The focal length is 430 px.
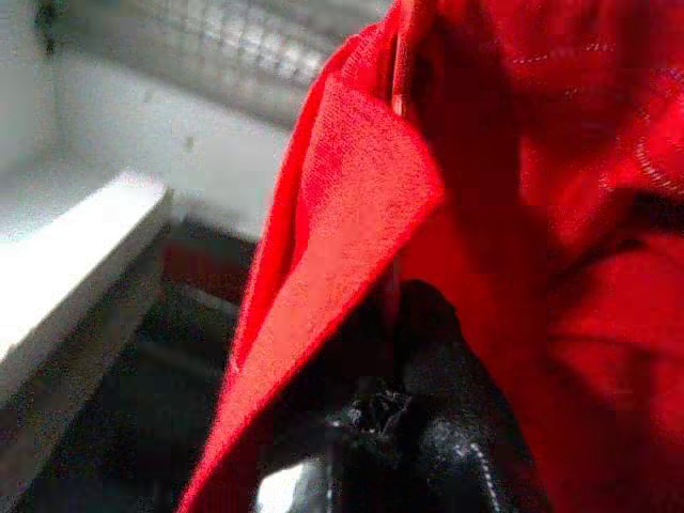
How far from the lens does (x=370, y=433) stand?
2.11 inches

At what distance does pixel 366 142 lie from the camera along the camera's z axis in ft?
0.211

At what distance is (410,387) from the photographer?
2.44 inches
